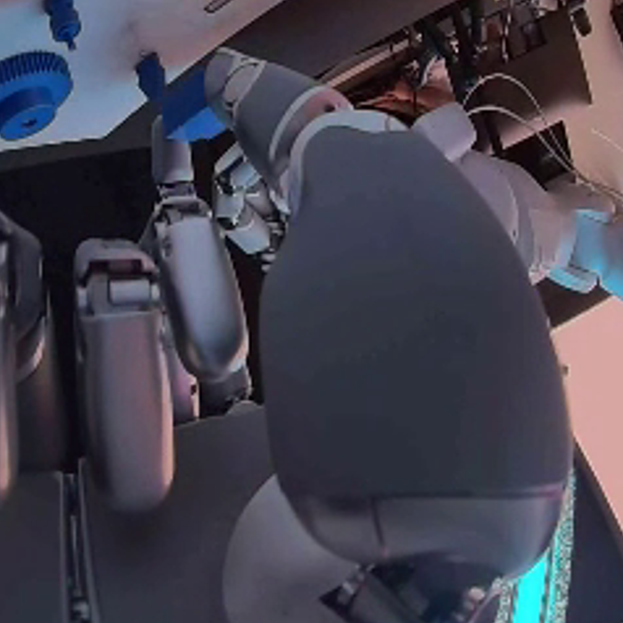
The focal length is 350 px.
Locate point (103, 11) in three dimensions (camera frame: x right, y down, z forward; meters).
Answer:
(-0.102, -0.115, 0.124)

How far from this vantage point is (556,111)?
1086 mm

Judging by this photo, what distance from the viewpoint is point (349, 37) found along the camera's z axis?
0.42 meters

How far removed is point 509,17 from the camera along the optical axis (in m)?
0.99

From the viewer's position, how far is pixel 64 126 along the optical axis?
0.22m

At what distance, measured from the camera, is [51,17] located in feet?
0.32

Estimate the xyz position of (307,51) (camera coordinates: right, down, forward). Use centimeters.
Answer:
(0.1, -26.0, 39.0)

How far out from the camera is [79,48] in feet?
0.46

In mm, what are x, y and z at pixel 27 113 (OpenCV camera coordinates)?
(-147, -76, 130)

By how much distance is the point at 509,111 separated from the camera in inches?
43.84

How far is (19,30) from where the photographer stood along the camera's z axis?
0.10 meters

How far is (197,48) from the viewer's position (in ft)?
0.74
